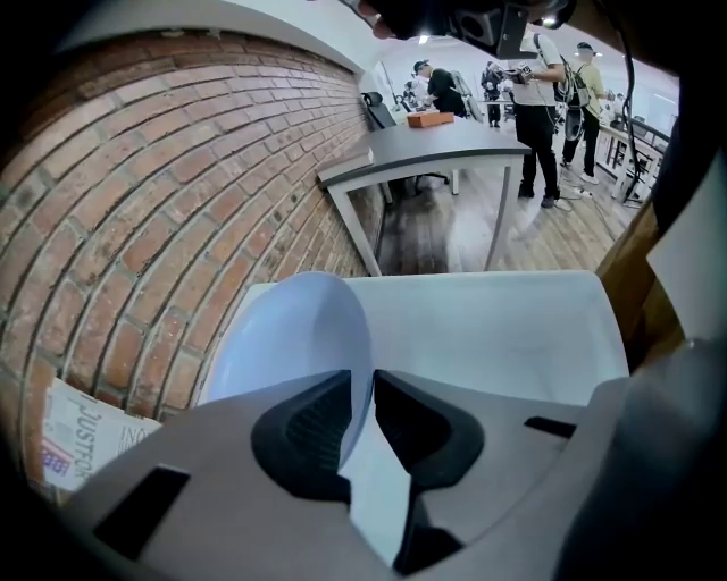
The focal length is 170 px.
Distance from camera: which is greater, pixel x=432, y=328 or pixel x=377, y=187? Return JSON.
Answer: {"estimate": "pixel x=377, y=187"}
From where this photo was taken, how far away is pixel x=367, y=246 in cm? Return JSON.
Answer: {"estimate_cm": 104.5}
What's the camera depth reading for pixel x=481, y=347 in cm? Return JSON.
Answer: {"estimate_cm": 15.1}
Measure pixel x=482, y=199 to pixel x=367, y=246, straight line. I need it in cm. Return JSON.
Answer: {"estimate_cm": 153.6}
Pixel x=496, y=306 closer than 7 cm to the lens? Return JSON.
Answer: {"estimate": false}
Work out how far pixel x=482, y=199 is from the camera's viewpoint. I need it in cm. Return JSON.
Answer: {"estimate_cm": 152.7}
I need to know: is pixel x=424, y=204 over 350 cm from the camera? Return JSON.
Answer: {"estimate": false}
